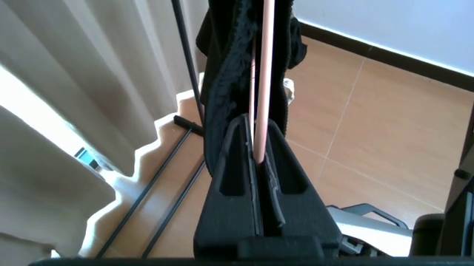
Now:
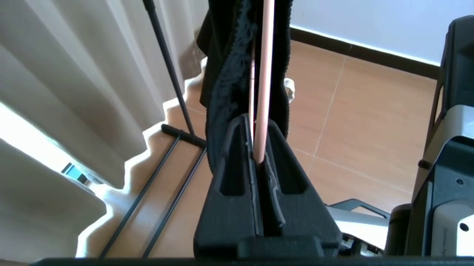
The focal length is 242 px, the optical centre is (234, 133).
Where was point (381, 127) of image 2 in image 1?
[397, 132]
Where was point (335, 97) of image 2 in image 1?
[350, 99]
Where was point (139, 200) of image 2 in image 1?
[148, 189]
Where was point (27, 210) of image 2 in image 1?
[40, 191]
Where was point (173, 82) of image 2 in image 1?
[190, 74]
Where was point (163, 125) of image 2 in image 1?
[175, 117]
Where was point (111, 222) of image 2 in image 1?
[119, 208]
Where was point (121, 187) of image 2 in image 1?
[131, 175]
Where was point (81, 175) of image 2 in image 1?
[93, 160]
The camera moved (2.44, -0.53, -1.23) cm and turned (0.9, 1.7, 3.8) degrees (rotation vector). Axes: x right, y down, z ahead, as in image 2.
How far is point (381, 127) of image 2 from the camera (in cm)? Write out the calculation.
Same point in image 1: (397, 132)
Lens distortion: small
Without the rotation = (397, 132) rotated by (-0.9, -1.7, -3.8) degrees = (386, 125)
Parallax in x = 386 - 381 = 5 px, too small to triangulate
Estimated depth ≈ 131.1 cm
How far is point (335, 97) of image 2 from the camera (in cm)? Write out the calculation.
Same point in image 1: (350, 99)
Lens distortion: small
Without the rotation = (350, 99) rotated by (-0.9, -1.7, -3.8) degrees = (339, 96)
Parallax in x = 339 - 335 = 4 px, too small to triangulate
Estimated depth ≈ 143.6 cm
